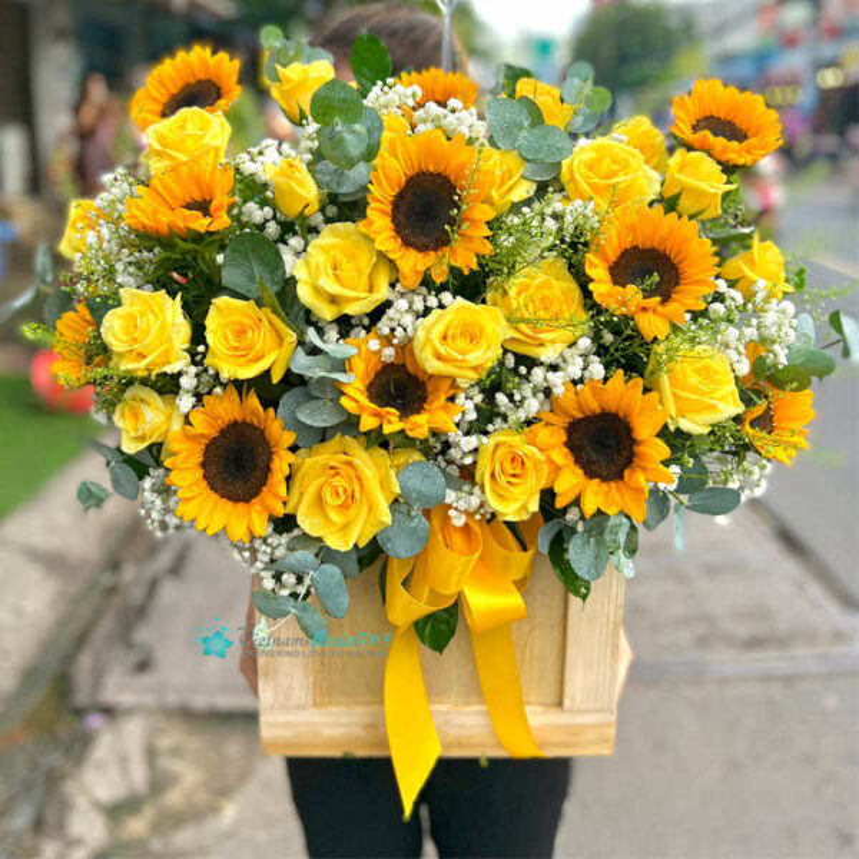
The yellow rose @ column 342, row 491 lies at roughly 1039 millimeters from the camera.
The sunflower @ column 231, row 466 and the wooden crate @ column 463, row 723 are 339 millimeters apart.
From where the picture was taken, the wooden slat @ column 594, row 646 is about 1195 millimeters away.
